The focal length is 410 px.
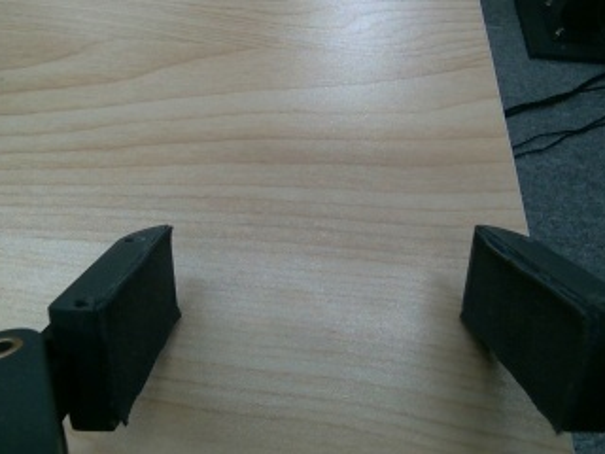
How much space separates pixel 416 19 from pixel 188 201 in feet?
0.386

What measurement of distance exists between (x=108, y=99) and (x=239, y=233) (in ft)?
0.233

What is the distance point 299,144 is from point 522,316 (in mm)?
83

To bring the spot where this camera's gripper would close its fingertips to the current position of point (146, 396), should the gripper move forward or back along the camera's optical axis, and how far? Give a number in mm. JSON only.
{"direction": "back", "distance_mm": 18}

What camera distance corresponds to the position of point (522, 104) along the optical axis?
1.250 m

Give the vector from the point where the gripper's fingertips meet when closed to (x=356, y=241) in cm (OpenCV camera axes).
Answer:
(1.1, -0.2, 0.3)

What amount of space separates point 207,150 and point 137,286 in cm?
6.7

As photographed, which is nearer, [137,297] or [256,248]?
[137,297]

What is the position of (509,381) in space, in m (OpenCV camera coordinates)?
(0.049, 0.037, 0.099)

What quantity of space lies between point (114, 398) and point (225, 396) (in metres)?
0.034

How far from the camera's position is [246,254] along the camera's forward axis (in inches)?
4.45

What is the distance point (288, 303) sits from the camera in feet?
0.350

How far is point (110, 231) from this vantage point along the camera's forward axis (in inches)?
4.51

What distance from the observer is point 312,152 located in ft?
0.429

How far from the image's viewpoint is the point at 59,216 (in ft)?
0.381

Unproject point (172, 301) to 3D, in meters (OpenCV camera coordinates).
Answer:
(-0.032, 0.019, 0.101)

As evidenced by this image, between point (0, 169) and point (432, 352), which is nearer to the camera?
point (432, 352)

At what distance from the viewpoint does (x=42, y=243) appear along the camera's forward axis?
112mm

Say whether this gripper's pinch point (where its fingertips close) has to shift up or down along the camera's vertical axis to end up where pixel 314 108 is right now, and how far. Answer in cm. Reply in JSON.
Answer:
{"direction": "up", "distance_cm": 4.7}

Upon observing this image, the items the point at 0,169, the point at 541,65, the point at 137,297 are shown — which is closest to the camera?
the point at 137,297

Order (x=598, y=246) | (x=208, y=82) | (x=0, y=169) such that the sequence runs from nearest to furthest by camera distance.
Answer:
1. (x=0, y=169)
2. (x=208, y=82)
3. (x=598, y=246)

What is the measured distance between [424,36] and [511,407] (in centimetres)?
13.1

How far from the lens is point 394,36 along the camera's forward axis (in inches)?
6.27

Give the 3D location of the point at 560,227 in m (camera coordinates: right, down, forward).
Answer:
(0.645, 0.002, 1.049)

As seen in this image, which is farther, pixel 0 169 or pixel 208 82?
pixel 208 82

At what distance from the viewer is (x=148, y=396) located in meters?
0.095

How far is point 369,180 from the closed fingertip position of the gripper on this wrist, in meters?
0.029
